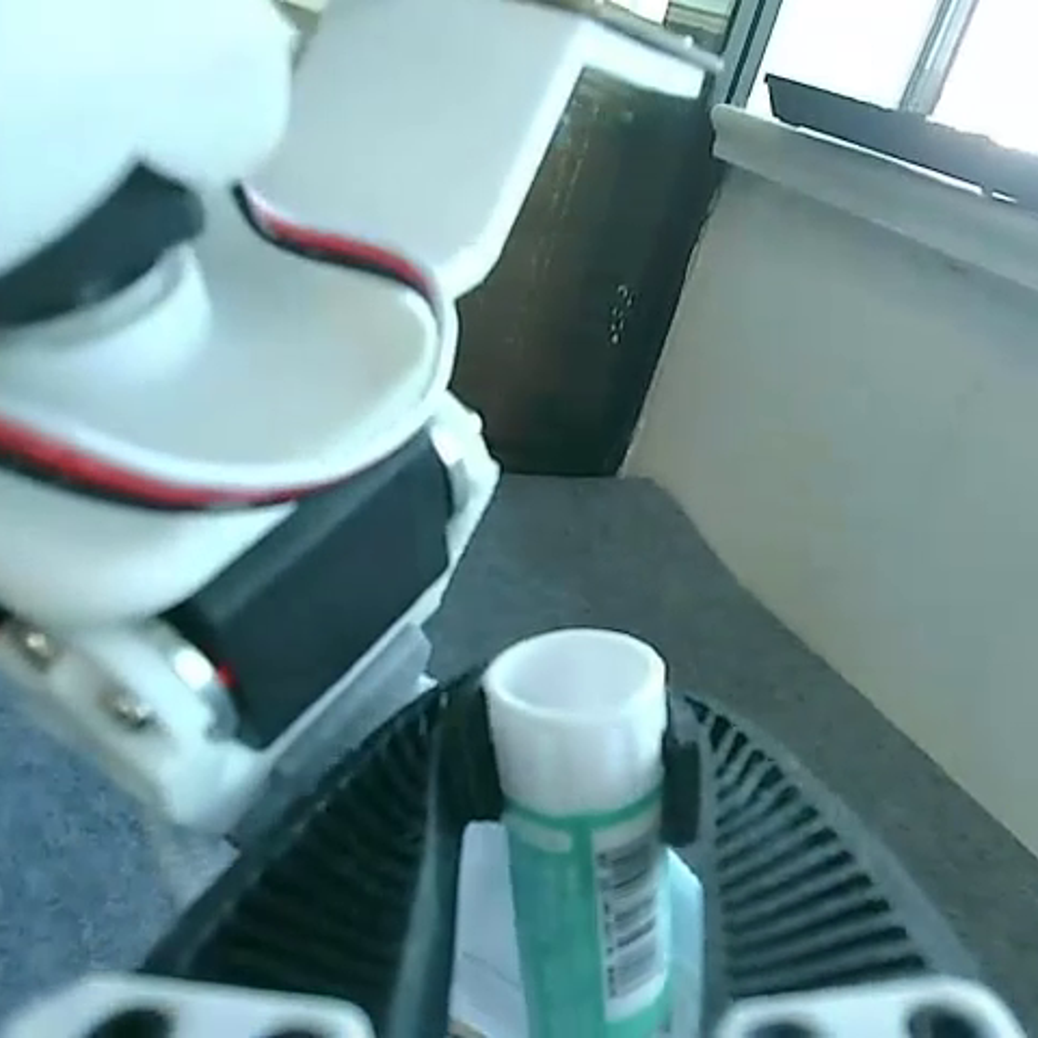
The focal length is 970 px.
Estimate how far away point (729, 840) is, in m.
0.09
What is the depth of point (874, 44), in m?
0.70
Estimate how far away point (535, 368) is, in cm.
69.8
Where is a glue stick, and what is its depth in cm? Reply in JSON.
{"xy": [578, 697], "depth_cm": 11.7}
